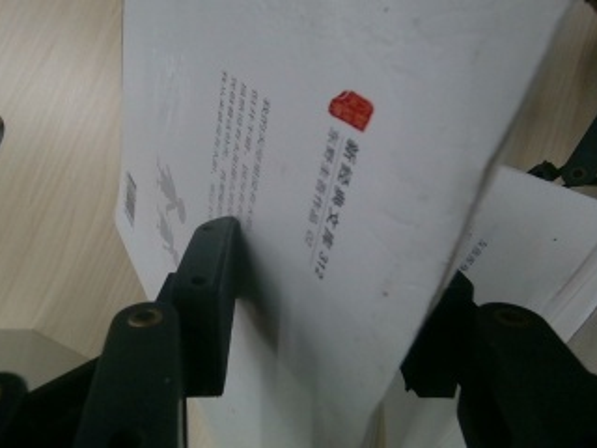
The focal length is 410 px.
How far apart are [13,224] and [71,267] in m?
0.08

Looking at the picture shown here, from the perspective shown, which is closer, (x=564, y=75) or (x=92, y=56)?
(x=564, y=75)

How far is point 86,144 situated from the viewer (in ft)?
1.03

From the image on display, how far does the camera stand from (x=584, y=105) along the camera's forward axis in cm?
23.6

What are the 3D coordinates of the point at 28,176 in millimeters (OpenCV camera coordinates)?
(-228, -40, 323)

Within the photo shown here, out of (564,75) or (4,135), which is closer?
(564,75)

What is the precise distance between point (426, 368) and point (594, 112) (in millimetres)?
224

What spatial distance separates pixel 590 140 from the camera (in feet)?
0.53

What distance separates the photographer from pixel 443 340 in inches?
3.15

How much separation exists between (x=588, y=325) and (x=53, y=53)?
44.4cm

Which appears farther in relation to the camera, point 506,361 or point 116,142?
point 116,142

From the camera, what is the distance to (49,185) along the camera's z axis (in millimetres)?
315

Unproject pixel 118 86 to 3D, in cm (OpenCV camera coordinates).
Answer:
(-14.9, -11.4, 32.3)

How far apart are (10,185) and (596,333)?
1.369 ft

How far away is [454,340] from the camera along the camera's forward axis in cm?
8.0

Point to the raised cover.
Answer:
(316, 168)

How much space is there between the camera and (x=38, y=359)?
245mm

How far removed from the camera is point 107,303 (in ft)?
0.91
